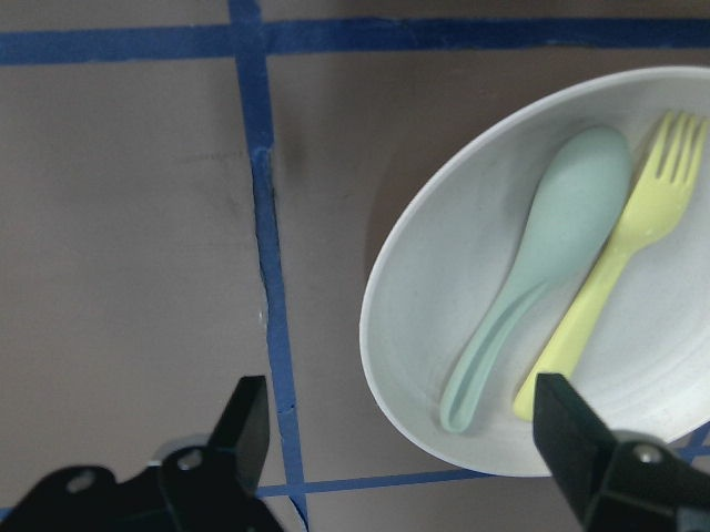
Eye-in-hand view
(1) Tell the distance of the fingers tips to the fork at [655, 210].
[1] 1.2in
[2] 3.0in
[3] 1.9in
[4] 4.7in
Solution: [4] 4.7in
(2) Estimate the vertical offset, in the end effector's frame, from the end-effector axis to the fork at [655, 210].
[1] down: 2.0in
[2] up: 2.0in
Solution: [2] up: 2.0in
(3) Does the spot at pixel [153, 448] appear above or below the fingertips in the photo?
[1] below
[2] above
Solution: [1] below
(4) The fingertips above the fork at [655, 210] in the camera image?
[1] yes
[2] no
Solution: [2] no
